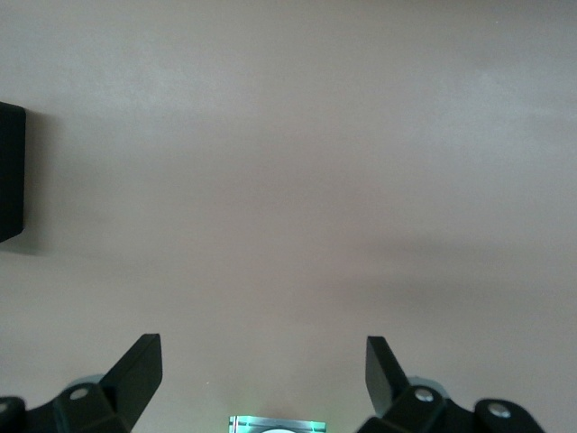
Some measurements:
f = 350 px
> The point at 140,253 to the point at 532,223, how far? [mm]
697 mm
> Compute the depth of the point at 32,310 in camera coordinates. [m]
0.647 m
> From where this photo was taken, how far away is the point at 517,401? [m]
0.671 m
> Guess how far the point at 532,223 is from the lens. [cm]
60.7 cm
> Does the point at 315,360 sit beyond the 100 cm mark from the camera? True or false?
false
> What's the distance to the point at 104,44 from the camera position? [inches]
22.0 in
